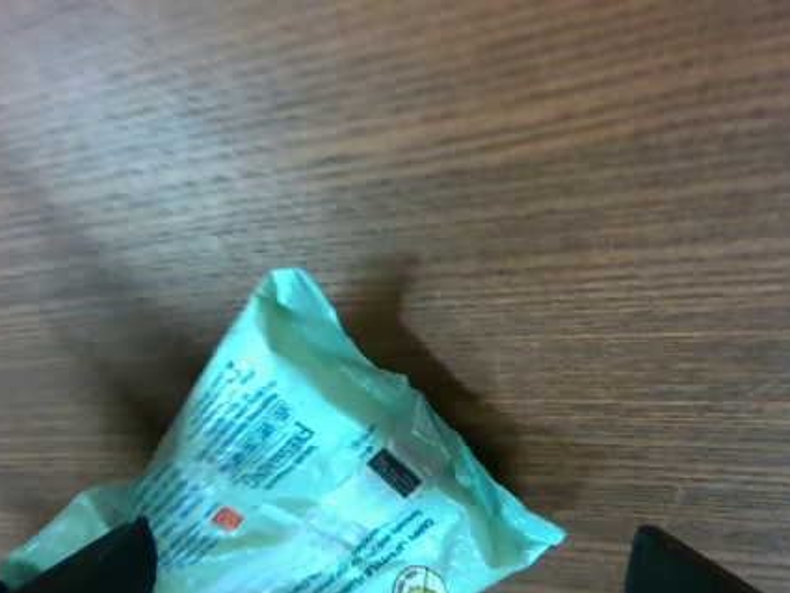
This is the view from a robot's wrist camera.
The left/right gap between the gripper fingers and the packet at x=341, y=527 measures 1.0 cm to the left.
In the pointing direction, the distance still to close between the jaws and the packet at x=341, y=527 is 2.3 cm.
